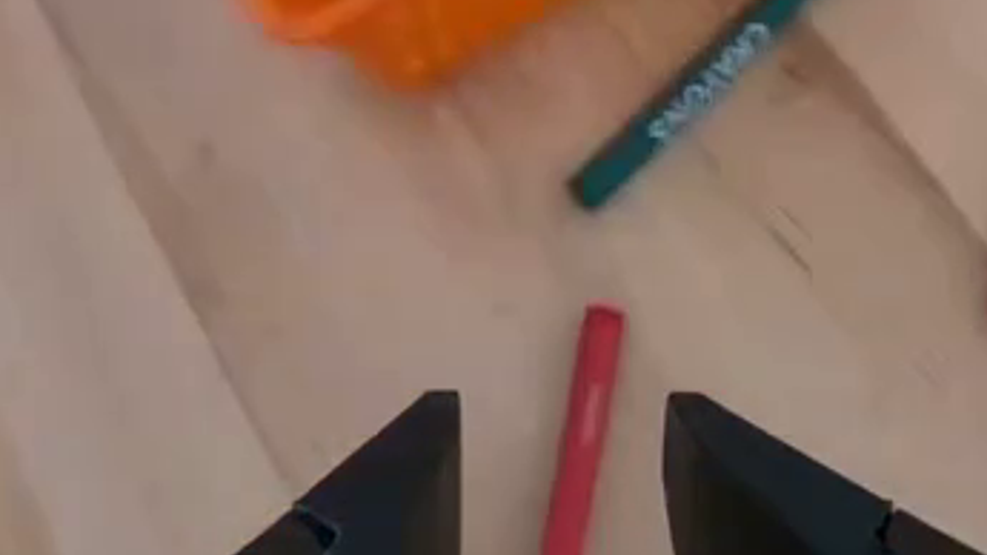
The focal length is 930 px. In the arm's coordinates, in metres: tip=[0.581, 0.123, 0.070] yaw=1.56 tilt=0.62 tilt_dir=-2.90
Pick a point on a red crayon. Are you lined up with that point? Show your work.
Red crayon: pixel (562, 499)
Spot straight below the gripper: (604, 451)
Offset right in the picture ≈ -0.008 m
Offset up in the picture ≈ -0.009 m
Picture right, in the arm's axes = (cos(yaw), sin(yaw)) = (cos(1.56), sin(1.56)) = (0.011, 1.000)
Picture up, in the arm's axes = (-sin(yaw), cos(yaw)) = (-1.000, 0.011)
Move = offset right · picture right + offset up · picture up = -0.008 · (0.011, 1.000) + (-0.009) · (-1.000, 0.011) = (0.009, -0.008) m
Goal = tip + move = (0.581, 0.123) + (0.009, -0.008) = (0.590, 0.115) m
Distance to move = √(0.009² + (-0.008)²) = 0.012 m
Lined up (within 0.02 m)? 0.012 < 0.02, so yes
